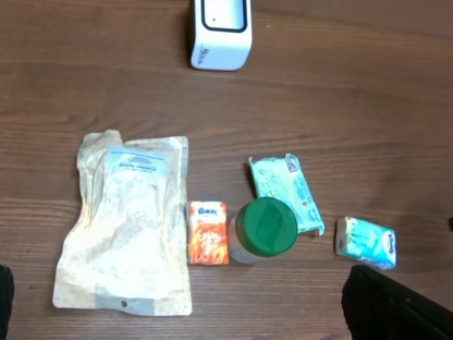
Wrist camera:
If you packed items into a bag while scanning the picture left to right, would the packet at <208, 247> go in after the pale pouch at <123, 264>?
yes

If a person looks straight into the lens, is the white barcode scanner on their right side relative to the pale pouch?
no

In pixel coordinates with the origin at the top-left and y increasing downward, which has the smaller y value: the white barcode scanner or the packet at <208, 247>?
the white barcode scanner

With scissors working up from the picture's bottom, which of the pale pouch or the white barcode scanner do they reach first?
the pale pouch

